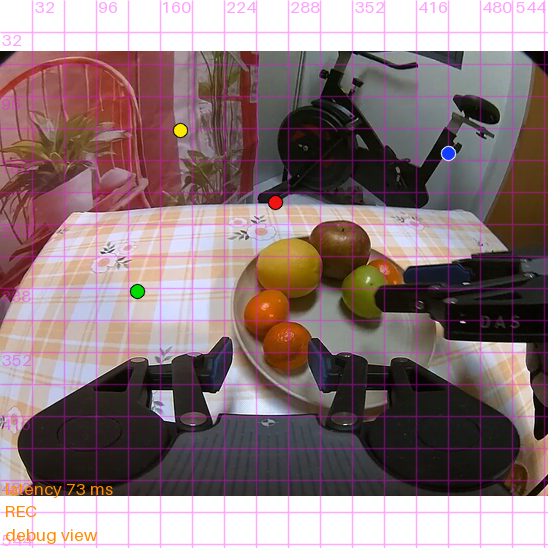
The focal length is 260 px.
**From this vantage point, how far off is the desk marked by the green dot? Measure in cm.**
The desk marked by the green dot sits about 25.5 cm away.

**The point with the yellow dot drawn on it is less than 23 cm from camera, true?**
Nope

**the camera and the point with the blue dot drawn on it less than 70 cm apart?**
Nope

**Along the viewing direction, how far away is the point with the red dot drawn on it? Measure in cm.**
Estimated at 135.7 cm.

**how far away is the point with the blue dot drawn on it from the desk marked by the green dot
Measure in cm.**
Around 145.0 cm, point to point.

